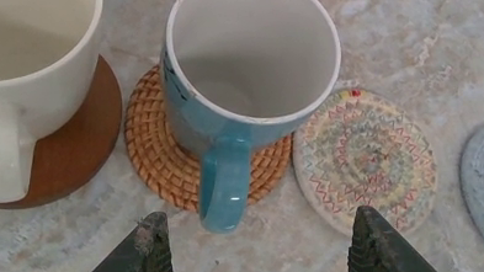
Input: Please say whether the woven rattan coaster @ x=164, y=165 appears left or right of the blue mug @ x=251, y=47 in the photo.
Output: left
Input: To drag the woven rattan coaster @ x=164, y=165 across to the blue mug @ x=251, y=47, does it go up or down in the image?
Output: up
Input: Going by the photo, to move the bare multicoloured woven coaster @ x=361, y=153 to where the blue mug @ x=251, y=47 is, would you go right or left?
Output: left
